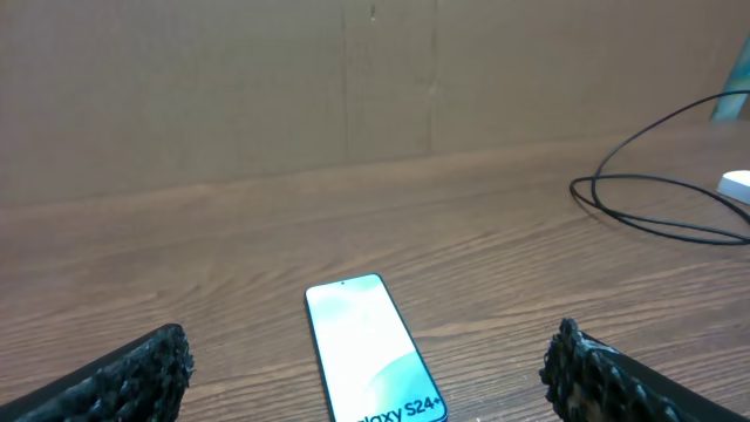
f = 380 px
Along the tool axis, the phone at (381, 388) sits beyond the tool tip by 11.4 cm.
